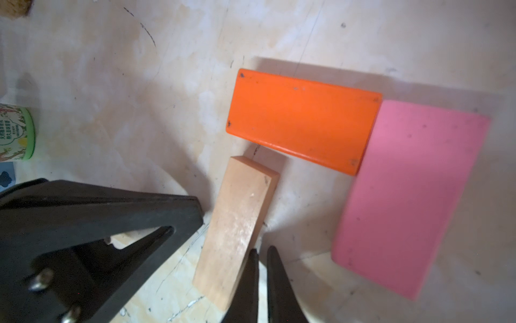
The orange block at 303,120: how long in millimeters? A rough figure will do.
59 mm

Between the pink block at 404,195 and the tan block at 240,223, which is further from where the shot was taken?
the tan block

